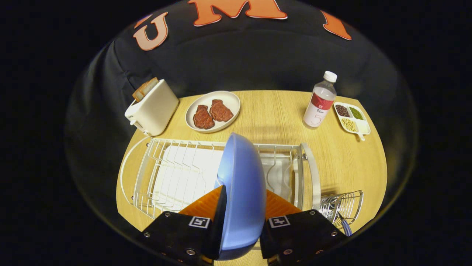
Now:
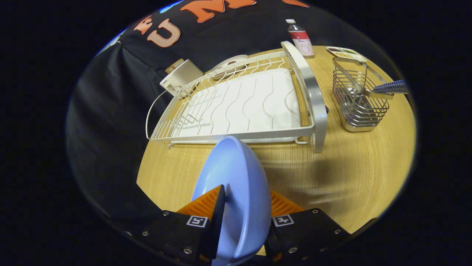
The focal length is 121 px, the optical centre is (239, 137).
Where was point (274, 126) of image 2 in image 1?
hidden
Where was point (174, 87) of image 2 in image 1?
[141, 124]
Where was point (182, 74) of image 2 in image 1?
[152, 108]
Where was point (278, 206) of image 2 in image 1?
on the gripper
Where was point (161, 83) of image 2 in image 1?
[127, 116]
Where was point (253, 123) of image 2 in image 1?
hidden
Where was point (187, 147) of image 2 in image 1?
hidden
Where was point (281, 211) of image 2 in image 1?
on the gripper
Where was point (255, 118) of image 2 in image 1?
hidden
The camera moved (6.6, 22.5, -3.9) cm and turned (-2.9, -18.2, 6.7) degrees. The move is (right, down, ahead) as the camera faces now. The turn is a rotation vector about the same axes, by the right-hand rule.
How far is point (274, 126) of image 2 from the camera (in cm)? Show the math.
Same point in image 1: hidden, so can't triangulate
Depth by eye: about 21.5 cm
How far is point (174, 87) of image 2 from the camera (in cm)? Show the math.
Same point in image 1: (141, 124)
Lens distortion: too large to triangulate
Depth by eye: about 44.1 cm
